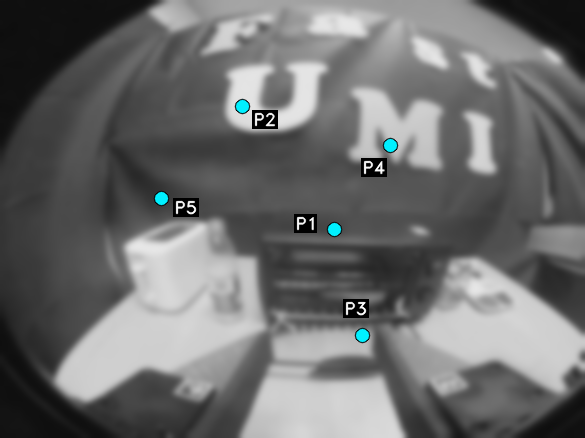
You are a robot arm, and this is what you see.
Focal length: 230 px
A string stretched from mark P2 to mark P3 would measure 82.1 centimeters.
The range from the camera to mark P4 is 67.0 centimeters.
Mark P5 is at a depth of 72.1 centimeters.
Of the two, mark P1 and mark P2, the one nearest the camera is mark P1.
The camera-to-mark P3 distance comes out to 36.0 centimeters.
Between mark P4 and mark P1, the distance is 47.5 centimeters.
